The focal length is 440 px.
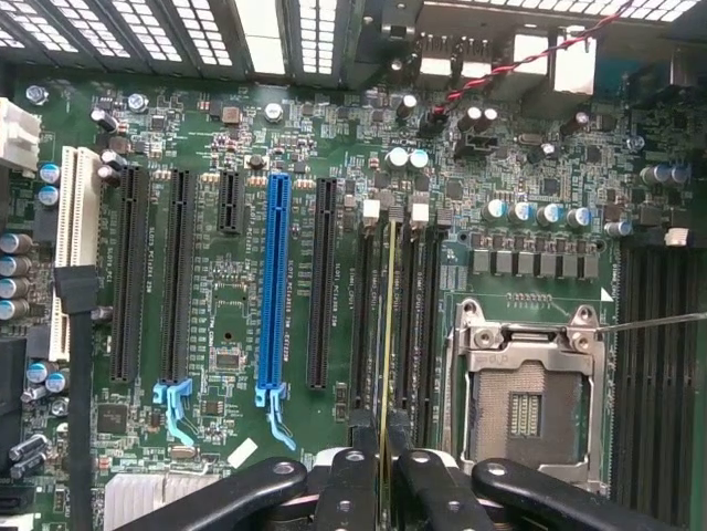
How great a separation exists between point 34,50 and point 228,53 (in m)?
0.08

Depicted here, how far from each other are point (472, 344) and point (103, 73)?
0.657ft

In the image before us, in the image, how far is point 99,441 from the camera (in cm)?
18.5

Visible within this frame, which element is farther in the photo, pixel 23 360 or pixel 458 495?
pixel 23 360

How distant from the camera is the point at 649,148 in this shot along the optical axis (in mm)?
208

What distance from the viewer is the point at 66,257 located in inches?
6.75

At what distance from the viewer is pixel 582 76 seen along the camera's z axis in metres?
0.17

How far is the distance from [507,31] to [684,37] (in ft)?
0.23

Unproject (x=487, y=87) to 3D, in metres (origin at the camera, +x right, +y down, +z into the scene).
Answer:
(0.060, -0.082, 0.193)

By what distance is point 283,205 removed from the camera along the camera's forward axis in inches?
7.20

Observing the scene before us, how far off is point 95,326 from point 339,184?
123 mm

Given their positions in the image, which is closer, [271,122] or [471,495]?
[471,495]

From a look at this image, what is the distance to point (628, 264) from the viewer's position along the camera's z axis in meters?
0.20

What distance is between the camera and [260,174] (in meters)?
0.19

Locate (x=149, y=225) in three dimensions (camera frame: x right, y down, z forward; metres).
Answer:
(-0.088, -0.020, 0.188)

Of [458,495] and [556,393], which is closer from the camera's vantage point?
[458,495]

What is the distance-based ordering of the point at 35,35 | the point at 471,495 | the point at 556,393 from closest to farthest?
the point at 471,495 < the point at 35,35 < the point at 556,393

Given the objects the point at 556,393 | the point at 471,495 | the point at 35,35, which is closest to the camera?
the point at 471,495

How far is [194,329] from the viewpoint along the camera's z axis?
0.19 metres

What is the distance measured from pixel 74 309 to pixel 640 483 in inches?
10.08

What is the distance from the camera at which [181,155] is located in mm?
190

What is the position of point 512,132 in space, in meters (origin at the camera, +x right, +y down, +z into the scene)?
(0.074, -0.065, 0.202)

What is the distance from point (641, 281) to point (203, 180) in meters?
0.21
